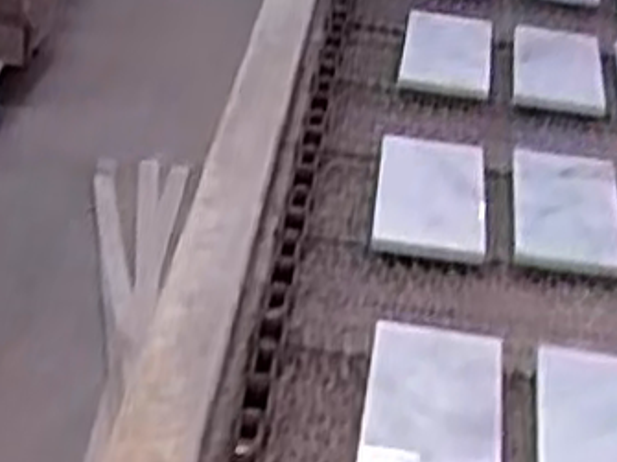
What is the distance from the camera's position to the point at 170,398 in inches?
31.69

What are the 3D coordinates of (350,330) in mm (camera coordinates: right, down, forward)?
(29, 67, 901)

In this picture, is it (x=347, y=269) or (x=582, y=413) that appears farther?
(x=347, y=269)

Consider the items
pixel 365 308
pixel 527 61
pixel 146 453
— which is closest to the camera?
pixel 146 453

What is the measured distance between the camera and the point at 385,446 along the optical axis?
0.782 metres

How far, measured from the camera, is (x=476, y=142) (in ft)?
3.812

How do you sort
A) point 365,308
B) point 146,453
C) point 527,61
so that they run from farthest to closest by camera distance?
1. point 527,61
2. point 365,308
3. point 146,453

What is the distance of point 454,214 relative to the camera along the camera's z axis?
101.7 centimetres

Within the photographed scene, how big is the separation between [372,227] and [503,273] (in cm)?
10.2

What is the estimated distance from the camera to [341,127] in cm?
117.3

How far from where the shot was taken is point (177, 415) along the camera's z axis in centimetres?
79.0

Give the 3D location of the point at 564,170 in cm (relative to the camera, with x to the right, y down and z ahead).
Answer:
(21.8, -5.2, 113.4)

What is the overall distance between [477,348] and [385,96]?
17.13 inches

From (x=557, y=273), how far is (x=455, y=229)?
8.2cm

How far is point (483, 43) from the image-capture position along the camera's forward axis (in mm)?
1366

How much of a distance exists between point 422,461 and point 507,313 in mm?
210

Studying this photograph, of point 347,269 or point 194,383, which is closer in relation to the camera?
point 194,383

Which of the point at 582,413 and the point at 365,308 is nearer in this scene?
the point at 582,413

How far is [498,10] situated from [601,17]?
0.115 m

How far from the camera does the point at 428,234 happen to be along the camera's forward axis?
992 millimetres

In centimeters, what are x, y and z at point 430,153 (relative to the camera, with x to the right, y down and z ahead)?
(10.3, -6.5, 112.9)

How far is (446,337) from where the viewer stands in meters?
0.878

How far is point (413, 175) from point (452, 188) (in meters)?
0.035
